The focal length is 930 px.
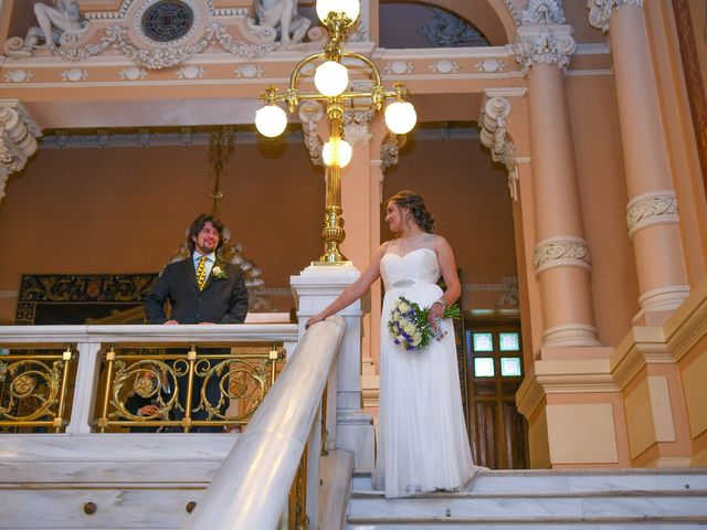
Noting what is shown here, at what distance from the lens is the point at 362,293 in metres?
5.17

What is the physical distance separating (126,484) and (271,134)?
10.6 feet

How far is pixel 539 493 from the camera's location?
441 cm

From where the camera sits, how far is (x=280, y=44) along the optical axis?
10.5m

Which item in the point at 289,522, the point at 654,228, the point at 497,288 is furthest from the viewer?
the point at 497,288

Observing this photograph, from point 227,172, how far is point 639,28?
7.50 m

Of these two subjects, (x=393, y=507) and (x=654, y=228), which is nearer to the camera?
(x=393, y=507)

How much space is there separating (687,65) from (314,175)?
24.5 feet

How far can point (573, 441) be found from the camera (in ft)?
27.0

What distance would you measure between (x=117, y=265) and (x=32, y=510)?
31.0 feet

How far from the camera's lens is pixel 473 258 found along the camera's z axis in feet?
43.9

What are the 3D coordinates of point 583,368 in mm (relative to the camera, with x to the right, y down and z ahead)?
(2061, 924, 8305)

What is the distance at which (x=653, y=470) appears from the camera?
467 centimetres

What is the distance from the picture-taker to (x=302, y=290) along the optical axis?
5.39 m

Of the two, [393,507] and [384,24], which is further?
[384,24]

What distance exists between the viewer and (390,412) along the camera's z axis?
195 inches

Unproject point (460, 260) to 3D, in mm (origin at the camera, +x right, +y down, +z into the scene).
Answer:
(1540, -72, 13414)

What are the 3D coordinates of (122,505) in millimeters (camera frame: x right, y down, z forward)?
(-1168, 1212, 4684)

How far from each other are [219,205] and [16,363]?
8.73 metres

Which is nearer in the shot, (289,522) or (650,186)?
(289,522)

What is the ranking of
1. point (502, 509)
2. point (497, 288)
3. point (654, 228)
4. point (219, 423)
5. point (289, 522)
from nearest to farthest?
point (289, 522) < point (502, 509) < point (219, 423) < point (654, 228) < point (497, 288)

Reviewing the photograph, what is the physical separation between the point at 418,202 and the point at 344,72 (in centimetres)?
154

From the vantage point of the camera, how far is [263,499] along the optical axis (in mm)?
2365
